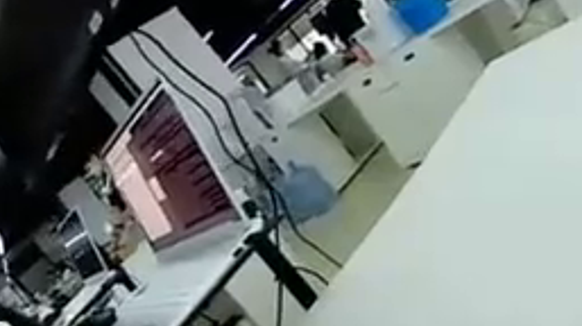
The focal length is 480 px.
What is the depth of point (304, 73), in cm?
392.7
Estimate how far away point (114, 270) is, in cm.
147.1
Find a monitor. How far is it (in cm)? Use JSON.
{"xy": [164, 175], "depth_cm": 73.8}
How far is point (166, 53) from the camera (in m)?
4.343
